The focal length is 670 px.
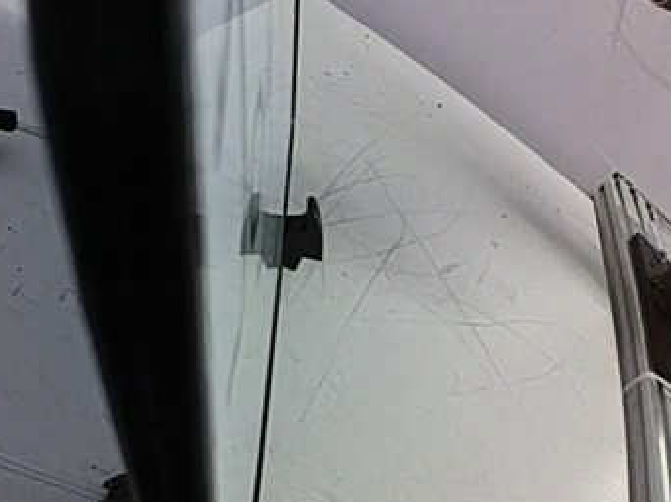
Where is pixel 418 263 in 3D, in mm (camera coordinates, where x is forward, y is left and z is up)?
(406, -51, -8)

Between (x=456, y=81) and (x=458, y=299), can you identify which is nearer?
(x=458, y=299)

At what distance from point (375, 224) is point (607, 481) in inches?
8.44

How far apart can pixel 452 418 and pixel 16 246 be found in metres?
0.22

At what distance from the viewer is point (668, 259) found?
25.38 inches

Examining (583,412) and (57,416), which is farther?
(583,412)

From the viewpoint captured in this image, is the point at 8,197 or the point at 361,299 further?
the point at 361,299

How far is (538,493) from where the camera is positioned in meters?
0.33

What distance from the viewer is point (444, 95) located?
632mm

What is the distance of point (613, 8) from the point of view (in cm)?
60.7

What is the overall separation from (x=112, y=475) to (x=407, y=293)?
211 mm

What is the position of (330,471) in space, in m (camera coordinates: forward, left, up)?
(0.264, 0.000, -0.090)

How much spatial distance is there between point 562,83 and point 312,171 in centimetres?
37.6

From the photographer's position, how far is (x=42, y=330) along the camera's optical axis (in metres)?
0.23

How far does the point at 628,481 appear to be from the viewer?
0.40 metres

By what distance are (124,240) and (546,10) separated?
66.9cm

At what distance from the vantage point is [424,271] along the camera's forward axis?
404 mm

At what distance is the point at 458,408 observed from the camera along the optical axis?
0.34m

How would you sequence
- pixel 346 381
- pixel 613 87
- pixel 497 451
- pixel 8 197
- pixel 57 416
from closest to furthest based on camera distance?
pixel 57 416
pixel 8 197
pixel 346 381
pixel 497 451
pixel 613 87

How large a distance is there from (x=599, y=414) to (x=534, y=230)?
0.18 meters

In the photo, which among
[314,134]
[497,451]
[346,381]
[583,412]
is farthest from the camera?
[314,134]

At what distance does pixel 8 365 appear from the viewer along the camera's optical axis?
0.21m

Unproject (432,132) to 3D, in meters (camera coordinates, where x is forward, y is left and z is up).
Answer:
(0.555, -0.083, 0.099)
